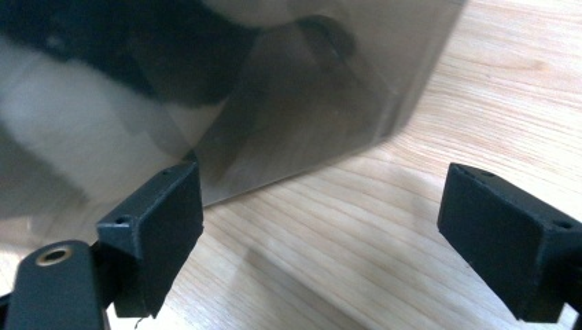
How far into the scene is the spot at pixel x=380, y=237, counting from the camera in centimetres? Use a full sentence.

The spot at pixel x=380, y=237 lies at roughly 11.9 cm from the camera.

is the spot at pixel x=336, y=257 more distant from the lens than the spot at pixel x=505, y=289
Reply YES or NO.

YES

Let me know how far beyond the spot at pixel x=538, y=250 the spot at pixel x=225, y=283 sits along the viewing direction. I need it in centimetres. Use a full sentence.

With the spot at pixel x=538, y=250 set to zero depth, the spot at pixel x=225, y=283 sits at 5.5 cm.

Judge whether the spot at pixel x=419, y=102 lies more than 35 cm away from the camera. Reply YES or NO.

NO

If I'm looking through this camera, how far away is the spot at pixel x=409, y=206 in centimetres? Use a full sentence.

The distance between the lens and the spot at pixel x=409, y=206 is 12.5 cm.

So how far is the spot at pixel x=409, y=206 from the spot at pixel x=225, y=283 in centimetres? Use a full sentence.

From the spot at pixel x=409, y=206 to the spot at pixel x=225, y=283 it is 8.1 cm.

